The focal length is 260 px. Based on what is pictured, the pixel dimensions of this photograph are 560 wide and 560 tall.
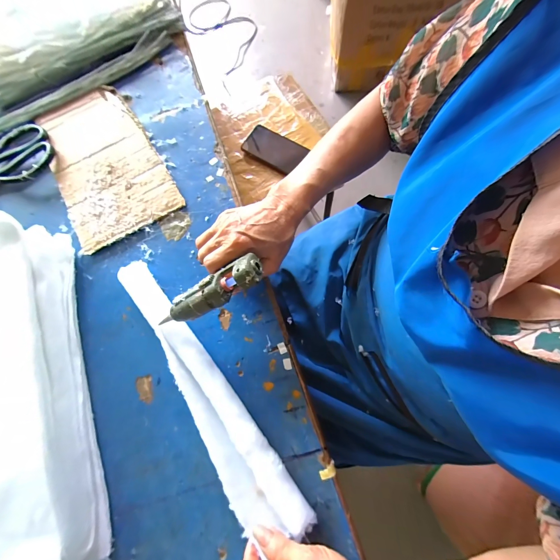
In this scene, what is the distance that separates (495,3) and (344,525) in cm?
45.7

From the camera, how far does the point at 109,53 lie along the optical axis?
43.1 cm

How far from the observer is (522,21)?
151mm

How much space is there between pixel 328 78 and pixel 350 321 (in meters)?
1.400

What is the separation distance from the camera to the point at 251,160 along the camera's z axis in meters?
0.627

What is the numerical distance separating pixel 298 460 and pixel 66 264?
1.201 feet

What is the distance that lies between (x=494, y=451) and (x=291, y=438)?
17.7 centimetres

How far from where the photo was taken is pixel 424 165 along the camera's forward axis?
8.80 inches

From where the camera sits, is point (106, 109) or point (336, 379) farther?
point (106, 109)

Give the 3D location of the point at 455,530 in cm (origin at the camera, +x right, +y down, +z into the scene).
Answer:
(42.4, 60.6, 63.1)

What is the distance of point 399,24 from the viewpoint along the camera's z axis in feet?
2.902

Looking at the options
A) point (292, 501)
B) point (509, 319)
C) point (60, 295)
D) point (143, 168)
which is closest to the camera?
point (509, 319)

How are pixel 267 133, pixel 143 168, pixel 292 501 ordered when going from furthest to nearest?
pixel 267 133
pixel 143 168
pixel 292 501

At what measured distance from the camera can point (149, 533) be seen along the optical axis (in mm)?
272

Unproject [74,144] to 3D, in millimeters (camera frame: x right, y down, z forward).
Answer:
(-308, -203, 390)

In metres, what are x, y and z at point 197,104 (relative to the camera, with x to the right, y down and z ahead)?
(-0.130, -0.276, 0.410)

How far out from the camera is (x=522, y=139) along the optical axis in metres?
0.153

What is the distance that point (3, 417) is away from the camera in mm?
250

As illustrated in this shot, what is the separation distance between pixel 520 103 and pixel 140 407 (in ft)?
1.400

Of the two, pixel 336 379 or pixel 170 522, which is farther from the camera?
pixel 336 379

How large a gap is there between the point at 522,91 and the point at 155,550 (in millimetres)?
495

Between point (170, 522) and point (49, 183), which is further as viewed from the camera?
point (49, 183)

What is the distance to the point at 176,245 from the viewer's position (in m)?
0.349
